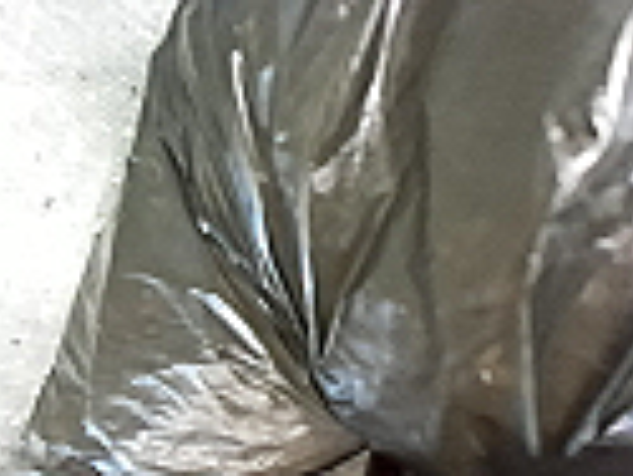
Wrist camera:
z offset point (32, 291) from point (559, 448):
90 mm
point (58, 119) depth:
197 mm
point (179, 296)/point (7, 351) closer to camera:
Point (179, 296)
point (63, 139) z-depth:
199 mm
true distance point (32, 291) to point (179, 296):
104 mm
